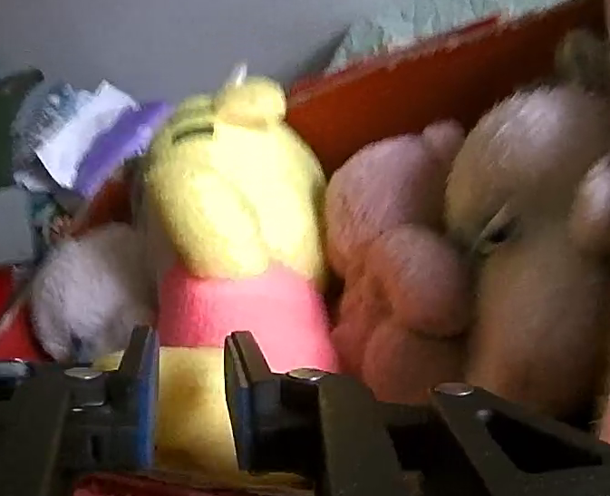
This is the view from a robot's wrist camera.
Find the distance between the point at (579, 59) and the camera. Report lengths in cm. Return JSON.
Answer: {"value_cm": 22.0}
Report the depth value at the point at (295, 173). Report lengths in cm. Return JSON.
Answer: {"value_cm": 26.0}
What is the Euclidean distance between the point at (475, 334) and the point at (472, 365) (cm)? Return JSON.
Answer: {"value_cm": 0.9}
how far away is the point at (475, 334) from the camera in this shot
Report lengths in cm. Return JSON.
Answer: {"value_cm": 19.1}
In terms of distance to the camera, which is greater: the point at (595, 265) or the point at (52, 409)? Return JSON.
Answer: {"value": "point at (595, 265)"}
How far is the point at (500, 187) from me, looking through this camera (cm)? Return JSON.
Answer: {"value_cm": 19.5}
How far does the point at (472, 365) lie from the point of view of this shot (cm)? Return JSON.
Answer: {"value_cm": 18.8}
